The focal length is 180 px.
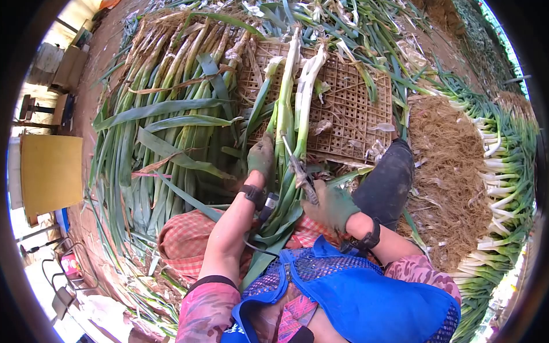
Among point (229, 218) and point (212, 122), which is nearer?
point (229, 218)

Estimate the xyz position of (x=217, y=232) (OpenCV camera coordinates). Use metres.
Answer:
(-0.120, 0.126, 0.343)

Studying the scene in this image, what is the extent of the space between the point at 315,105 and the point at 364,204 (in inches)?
13.79

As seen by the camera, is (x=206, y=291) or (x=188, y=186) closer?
(x=206, y=291)

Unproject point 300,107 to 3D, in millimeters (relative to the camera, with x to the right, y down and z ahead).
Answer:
(79, -196, 510)

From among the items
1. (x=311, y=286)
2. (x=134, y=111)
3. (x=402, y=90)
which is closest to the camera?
(x=311, y=286)

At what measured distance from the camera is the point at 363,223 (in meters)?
0.312

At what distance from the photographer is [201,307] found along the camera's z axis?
17.5 centimetres

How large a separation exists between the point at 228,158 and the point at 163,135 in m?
0.230

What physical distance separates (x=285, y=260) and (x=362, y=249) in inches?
6.73

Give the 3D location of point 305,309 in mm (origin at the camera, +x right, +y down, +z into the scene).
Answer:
(40, 180, 177)

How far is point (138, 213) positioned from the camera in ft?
1.627

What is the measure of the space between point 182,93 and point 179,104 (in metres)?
0.053

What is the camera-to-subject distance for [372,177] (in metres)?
0.459

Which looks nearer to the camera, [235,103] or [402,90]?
[235,103]

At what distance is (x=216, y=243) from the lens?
32.7cm

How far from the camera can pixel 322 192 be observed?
1.184 feet

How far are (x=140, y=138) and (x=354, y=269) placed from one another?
2.035 feet

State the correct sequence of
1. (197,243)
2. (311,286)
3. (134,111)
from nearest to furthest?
1. (311,286)
2. (197,243)
3. (134,111)

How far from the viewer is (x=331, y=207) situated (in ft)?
1.105

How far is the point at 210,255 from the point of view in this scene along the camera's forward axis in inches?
12.18

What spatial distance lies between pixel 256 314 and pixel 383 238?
284 mm

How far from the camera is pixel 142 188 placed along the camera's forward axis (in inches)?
17.65
